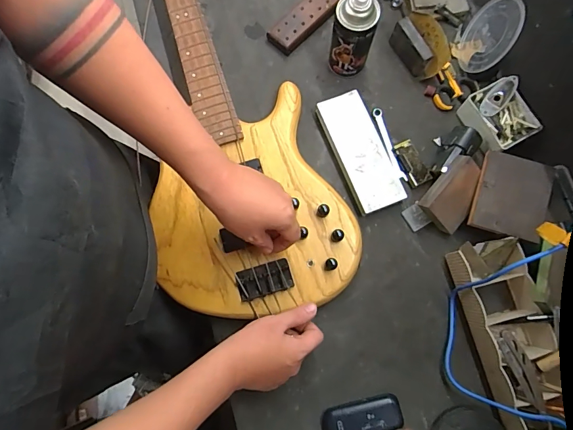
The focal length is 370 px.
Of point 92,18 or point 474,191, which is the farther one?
point 474,191

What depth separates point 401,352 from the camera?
1.880 feet

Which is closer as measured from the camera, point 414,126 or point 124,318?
point 124,318

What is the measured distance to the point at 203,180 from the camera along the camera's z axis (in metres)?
0.41

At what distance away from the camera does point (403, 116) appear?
64.9cm

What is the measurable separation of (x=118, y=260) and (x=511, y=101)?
0.61 metres

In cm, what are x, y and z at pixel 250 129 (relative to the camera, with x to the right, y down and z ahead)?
(-5.8, -13.5, 59.5)

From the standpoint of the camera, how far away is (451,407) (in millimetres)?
546

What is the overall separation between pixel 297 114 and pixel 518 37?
13.99 inches

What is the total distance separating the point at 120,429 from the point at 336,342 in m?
0.31

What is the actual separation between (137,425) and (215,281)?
21.7cm

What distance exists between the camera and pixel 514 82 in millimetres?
589

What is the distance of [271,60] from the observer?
66.4 cm

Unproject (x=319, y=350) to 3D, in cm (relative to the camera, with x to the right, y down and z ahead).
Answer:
(4.9, 20.1, 55.5)

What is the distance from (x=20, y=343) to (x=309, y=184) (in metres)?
0.44

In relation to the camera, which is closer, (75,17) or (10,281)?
(10,281)

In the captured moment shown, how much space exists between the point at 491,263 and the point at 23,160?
56.8 centimetres

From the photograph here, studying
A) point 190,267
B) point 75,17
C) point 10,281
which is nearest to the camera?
point 10,281

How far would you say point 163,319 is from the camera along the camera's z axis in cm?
55.7

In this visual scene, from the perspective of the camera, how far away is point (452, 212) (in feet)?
1.86

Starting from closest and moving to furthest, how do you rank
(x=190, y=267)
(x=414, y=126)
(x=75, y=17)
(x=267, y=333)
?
(x=75, y=17)
(x=267, y=333)
(x=190, y=267)
(x=414, y=126)

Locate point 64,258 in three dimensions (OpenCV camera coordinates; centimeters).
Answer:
(-13.1, 2.6, 22.0)

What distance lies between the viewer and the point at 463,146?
0.58 metres
